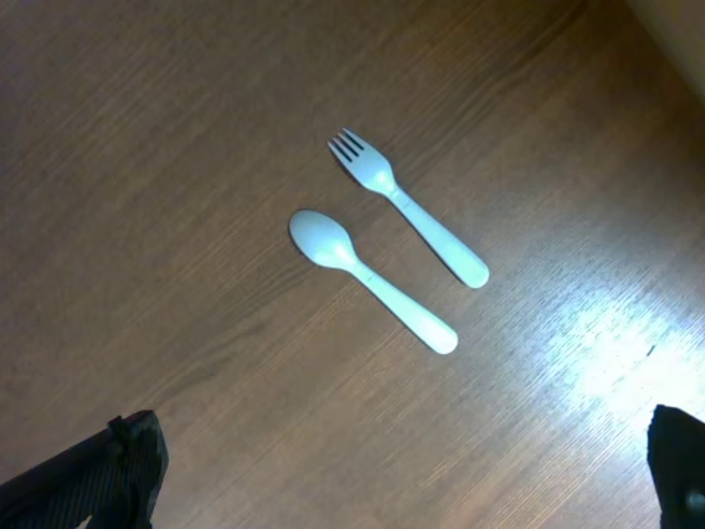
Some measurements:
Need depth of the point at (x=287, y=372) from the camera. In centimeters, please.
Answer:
Somewhere near 37.5 cm.
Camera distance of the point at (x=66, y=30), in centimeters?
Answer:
About 34.6 cm.
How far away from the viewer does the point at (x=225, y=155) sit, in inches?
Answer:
About 14.1 in from the camera.
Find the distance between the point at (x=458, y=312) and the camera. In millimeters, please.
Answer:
Somewhere near 374 mm.
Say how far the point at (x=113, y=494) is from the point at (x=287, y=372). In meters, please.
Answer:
It comes to 0.294 m.
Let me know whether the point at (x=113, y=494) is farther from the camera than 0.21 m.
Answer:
No.
